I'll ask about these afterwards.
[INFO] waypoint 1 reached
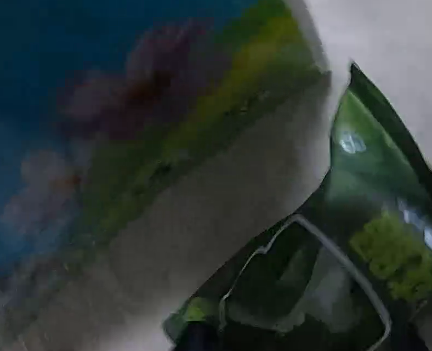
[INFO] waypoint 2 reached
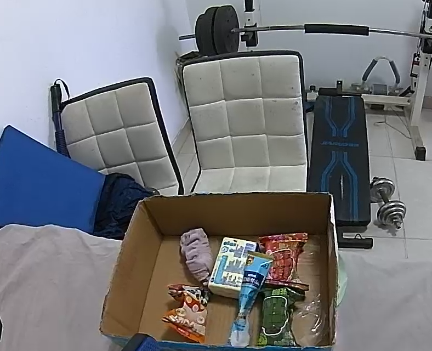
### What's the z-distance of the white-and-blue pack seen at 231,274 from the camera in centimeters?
approx. 51 cm

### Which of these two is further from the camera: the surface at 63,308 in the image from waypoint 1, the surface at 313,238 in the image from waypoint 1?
the surface at 63,308 in the image from waypoint 1

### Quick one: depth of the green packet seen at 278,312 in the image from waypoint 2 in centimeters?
approx. 44 cm

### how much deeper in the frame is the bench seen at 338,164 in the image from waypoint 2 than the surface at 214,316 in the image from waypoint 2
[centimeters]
approx. 102 cm

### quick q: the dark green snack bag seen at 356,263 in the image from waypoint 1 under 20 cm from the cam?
yes

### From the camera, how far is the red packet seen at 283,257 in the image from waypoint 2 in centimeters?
approx. 52 cm

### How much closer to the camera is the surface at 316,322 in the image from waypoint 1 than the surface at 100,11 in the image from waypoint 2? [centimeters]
120 cm

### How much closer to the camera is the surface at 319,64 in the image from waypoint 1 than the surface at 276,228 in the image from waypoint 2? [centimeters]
49 cm

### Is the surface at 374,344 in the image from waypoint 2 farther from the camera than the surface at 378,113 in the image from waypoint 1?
yes

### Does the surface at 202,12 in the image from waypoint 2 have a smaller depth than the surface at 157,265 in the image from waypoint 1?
no

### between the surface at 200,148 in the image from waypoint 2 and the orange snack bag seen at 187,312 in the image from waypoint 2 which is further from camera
the surface at 200,148 in the image from waypoint 2

